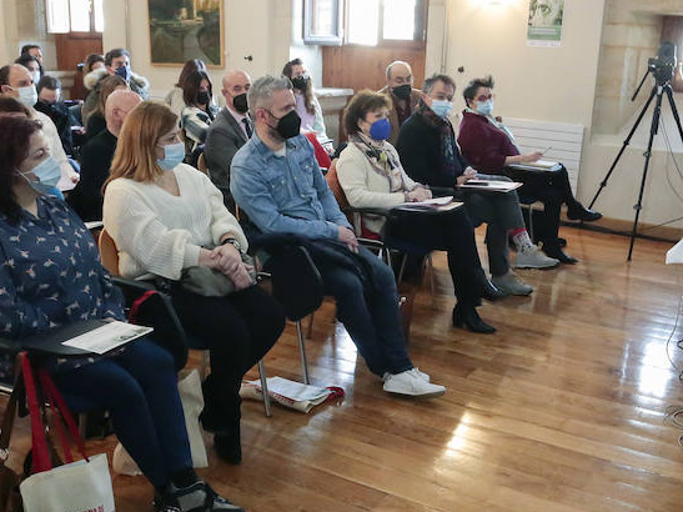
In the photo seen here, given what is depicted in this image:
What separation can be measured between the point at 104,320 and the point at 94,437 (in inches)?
31.4

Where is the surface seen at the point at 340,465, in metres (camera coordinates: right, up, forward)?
(-0.01, -0.77, 2.98)

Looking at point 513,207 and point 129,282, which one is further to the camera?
point 513,207

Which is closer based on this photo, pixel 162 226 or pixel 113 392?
pixel 113 392

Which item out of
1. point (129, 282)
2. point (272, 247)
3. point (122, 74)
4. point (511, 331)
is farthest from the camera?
point (122, 74)

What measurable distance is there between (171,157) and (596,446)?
1.94 meters

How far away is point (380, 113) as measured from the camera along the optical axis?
172 inches

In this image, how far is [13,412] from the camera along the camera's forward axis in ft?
7.21

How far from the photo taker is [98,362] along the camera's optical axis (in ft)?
7.90

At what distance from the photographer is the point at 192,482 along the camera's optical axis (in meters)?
2.56

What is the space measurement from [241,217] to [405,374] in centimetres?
126

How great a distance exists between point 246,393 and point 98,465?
4.69 feet

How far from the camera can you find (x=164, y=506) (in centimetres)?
253

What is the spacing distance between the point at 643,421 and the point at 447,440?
2.82 ft

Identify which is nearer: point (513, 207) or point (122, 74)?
point (513, 207)

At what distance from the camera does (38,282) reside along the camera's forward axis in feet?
8.06

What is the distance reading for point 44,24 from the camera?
36.1 feet

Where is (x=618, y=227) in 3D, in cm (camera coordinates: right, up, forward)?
(233, 22, 705)

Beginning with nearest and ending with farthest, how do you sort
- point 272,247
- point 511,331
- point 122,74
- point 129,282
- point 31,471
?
point 31,471
point 129,282
point 272,247
point 511,331
point 122,74

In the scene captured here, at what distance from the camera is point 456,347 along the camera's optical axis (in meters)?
4.17

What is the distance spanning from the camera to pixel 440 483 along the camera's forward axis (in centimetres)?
287

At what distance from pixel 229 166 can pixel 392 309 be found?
109 cm

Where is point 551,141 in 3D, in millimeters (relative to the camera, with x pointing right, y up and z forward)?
(1785, 956, 7193)
